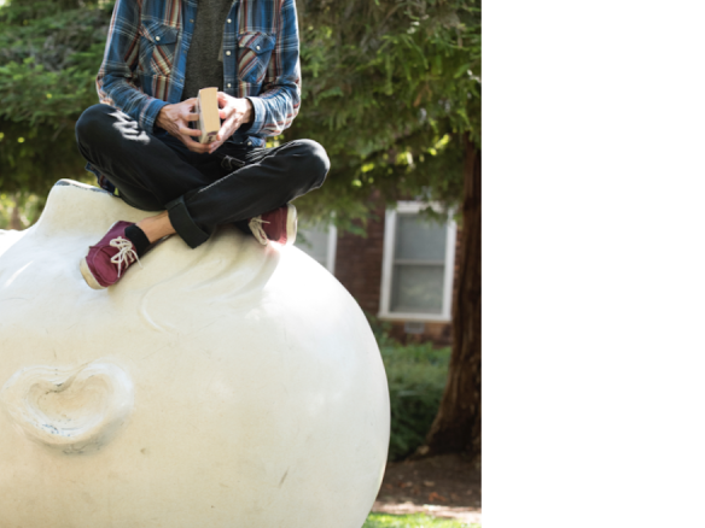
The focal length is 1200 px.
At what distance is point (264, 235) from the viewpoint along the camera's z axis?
12.4 ft

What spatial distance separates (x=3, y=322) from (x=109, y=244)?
0.40 meters

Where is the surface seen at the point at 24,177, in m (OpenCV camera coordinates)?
(-2.71, -0.72, 9.70)

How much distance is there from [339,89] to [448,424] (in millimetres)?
4547

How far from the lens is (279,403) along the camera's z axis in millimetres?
3491

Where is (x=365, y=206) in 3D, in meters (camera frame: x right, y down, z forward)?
(0.11, -0.52, 10.87)

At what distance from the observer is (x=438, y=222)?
40.3 ft

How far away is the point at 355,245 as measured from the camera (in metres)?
16.1

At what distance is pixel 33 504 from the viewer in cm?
348

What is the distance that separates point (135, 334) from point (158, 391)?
0.19m

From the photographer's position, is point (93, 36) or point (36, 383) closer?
point (36, 383)

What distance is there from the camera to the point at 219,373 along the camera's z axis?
3.43m

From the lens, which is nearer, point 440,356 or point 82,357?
point 82,357

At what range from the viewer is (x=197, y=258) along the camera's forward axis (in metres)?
3.65

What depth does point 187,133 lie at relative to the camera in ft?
12.2

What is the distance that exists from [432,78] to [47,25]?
122 inches

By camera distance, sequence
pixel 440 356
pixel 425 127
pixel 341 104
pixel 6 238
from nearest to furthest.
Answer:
pixel 6 238 < pixel 341 104 < pixel 425 127 < pixel 440 356

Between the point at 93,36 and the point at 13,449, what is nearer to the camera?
the point at 13,449

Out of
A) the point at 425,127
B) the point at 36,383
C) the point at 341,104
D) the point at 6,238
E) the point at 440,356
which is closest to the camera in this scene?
the point at 36,383

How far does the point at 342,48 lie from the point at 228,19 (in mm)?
3661

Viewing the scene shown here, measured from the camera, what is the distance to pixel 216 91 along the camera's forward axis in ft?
12.0

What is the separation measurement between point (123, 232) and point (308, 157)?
62 centimetres

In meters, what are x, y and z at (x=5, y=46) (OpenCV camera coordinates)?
(-2.63, -1.66, 8.86)
